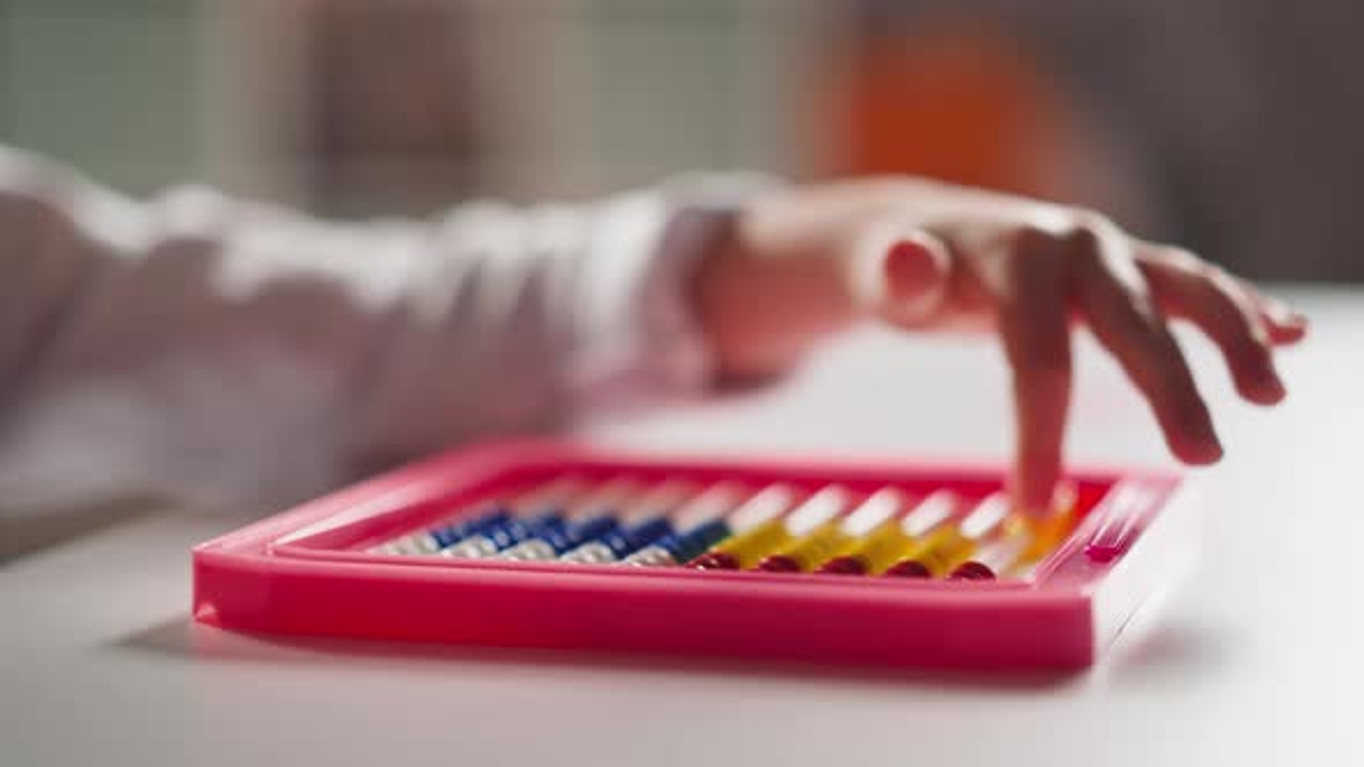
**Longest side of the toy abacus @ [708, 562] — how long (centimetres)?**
20.0 cm.

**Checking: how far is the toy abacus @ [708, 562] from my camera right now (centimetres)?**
56.0 cm.

